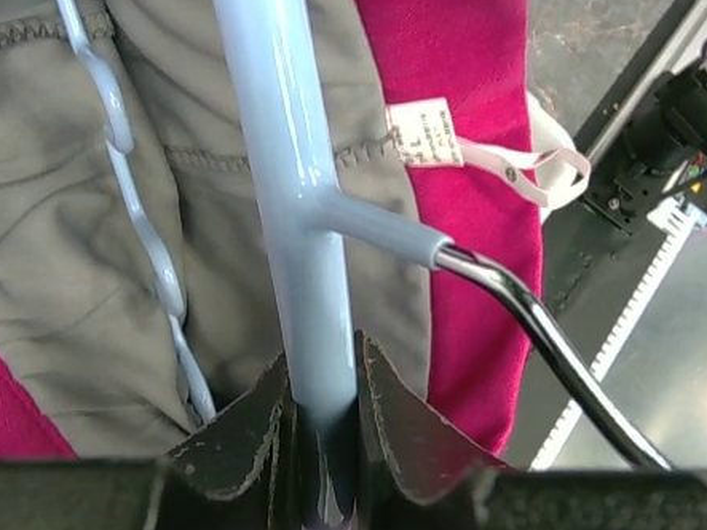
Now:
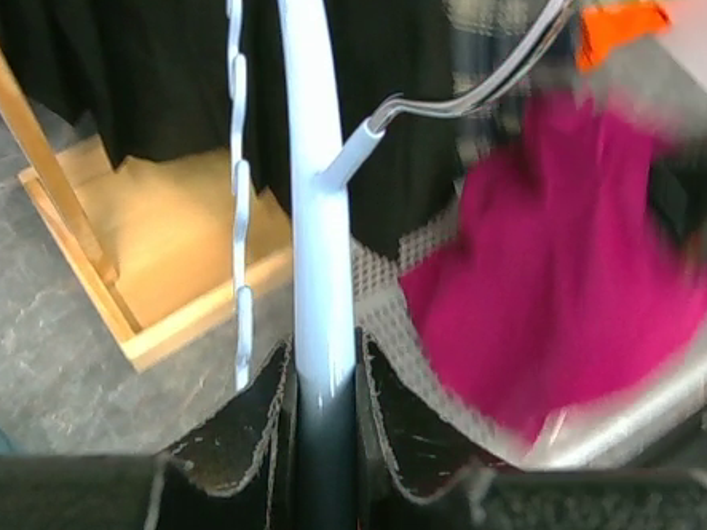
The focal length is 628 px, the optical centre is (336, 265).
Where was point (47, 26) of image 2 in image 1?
out of view
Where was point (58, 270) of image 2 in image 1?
out of view
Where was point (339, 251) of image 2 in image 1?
moved
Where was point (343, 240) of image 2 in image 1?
moved
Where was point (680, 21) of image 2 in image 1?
out of view
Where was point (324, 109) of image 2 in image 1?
moved
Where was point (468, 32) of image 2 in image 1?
out of view
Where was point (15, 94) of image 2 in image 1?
out of view
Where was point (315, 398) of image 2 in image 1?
moved
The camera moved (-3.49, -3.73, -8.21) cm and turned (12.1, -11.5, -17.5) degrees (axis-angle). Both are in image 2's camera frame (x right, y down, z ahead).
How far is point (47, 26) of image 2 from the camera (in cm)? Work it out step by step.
Same point in image 1: out of view, so can't triangulate
Depth by eye: about 48.0 cm
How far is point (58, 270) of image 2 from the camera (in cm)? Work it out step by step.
Same point in image 1: out of view, so can't triangulate
Depth by eye: about 64.8 cm
